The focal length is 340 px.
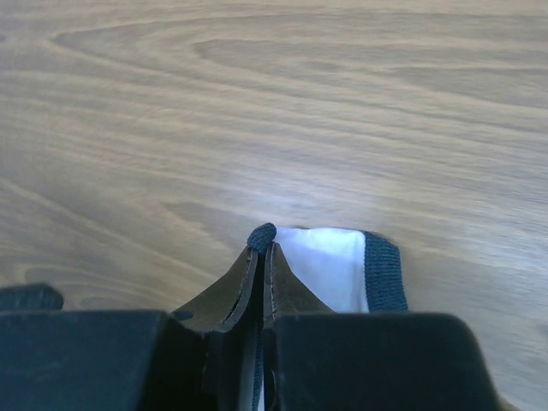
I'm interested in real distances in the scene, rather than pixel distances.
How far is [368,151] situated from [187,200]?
0.10 meters

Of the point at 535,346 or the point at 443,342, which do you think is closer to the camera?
the point at 443,342

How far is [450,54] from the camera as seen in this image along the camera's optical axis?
0.490ft

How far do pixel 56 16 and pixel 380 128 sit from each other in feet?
0.79

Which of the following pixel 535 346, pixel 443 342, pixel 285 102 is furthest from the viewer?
pixel 285 102

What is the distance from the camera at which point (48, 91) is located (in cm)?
23.8

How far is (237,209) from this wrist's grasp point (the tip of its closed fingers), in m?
0.04

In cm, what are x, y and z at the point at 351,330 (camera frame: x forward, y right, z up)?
(3.2, 0.7, -1.2)

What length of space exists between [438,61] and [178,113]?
0.14 m

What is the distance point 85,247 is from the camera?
0.22 m

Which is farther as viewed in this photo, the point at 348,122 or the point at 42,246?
the point at 42,246

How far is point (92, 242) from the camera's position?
217 millimetres

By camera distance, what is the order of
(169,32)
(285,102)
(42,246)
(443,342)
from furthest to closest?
(42,246) → (169,32) → (285,102) → (443,342)

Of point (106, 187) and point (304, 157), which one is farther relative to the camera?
point (106, 187)

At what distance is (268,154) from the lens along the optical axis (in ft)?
0.58

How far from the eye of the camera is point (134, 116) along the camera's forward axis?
210 millimetres

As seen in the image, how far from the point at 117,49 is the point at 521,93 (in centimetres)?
22.6

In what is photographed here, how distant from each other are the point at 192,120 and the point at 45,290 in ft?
0.37

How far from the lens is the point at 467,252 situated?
144 mm

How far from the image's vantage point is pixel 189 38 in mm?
198

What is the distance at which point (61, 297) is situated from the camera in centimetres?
15.3

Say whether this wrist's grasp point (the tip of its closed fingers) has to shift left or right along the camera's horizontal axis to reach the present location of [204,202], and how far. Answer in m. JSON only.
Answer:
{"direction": "left", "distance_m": 0.035}

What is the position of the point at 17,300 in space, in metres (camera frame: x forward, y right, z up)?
(0.140, -0.108, -0.039)

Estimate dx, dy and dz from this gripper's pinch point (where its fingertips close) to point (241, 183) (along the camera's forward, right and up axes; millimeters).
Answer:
(33, -13, 32)

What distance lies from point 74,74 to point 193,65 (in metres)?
0.10

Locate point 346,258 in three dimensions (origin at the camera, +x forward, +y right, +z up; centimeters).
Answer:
(15.5, 3.2, -2.3)

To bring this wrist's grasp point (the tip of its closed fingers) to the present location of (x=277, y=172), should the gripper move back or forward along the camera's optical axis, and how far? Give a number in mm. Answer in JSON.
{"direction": "forward", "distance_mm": 26}
